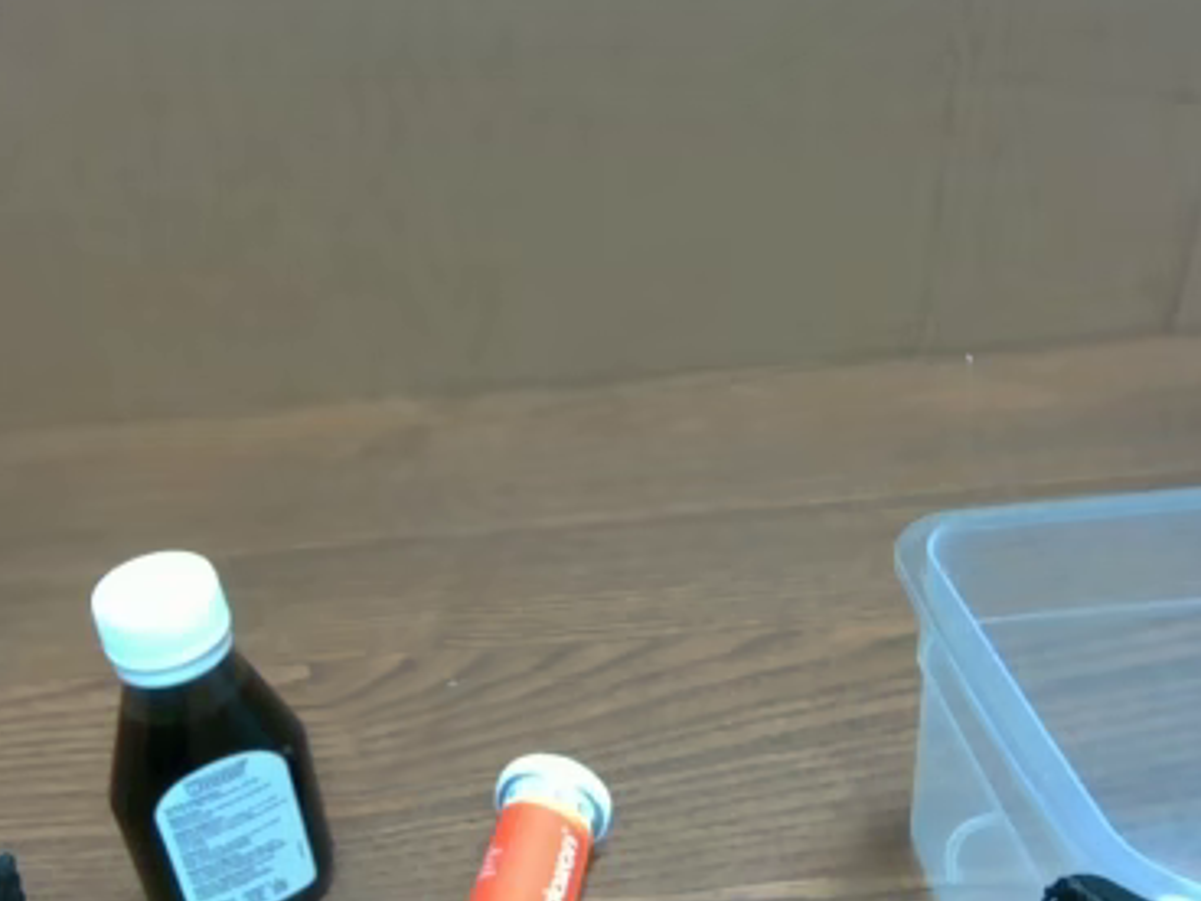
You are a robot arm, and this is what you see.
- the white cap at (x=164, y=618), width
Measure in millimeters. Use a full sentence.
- Side to side, the width of the white cap at (x=164, y=618) is about 29 millimeters.
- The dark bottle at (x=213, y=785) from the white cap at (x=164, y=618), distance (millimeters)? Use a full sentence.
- The straight-line distance between the dark bottle at (x=213, y=785) and the white cap at (x=164, y=618) is 46 millimeters.
